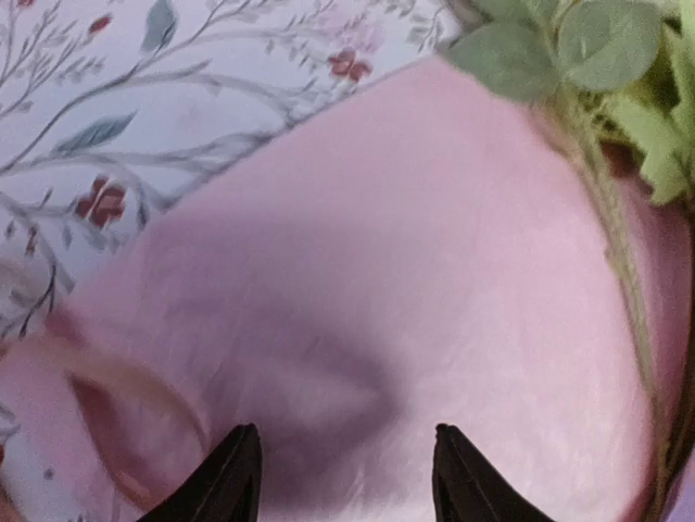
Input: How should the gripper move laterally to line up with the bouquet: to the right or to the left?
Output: Right.
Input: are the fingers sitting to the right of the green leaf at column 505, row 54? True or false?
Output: False.
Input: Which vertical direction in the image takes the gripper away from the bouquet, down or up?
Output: Down.
